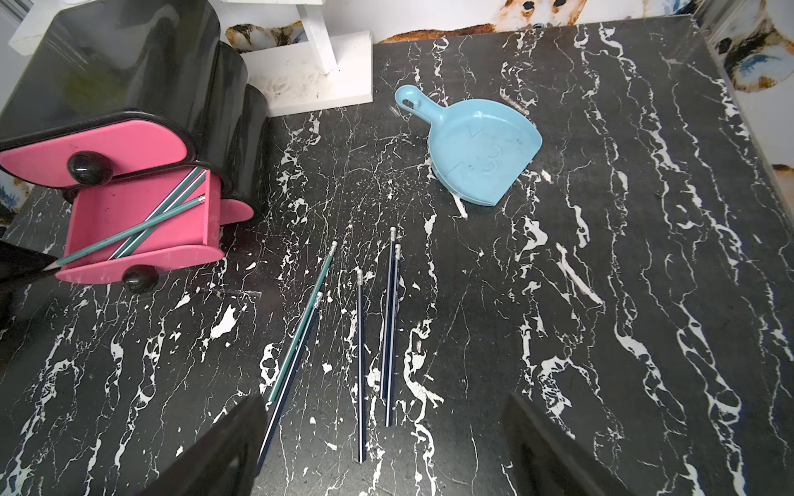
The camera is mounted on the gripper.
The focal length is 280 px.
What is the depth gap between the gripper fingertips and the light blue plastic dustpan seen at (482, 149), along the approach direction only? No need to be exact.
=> Approximately 0.34 meters.
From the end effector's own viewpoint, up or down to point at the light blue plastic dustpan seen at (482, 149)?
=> Up.
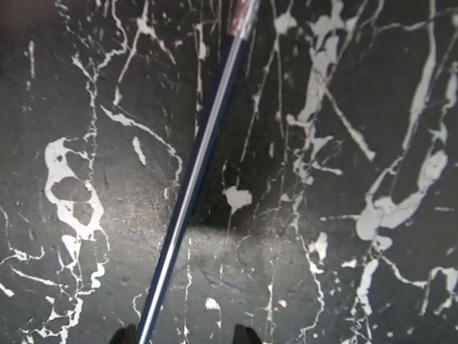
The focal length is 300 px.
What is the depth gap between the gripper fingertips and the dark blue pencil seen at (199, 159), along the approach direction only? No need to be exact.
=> Approximately 0.04 meters.
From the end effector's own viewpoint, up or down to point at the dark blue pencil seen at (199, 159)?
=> Up.
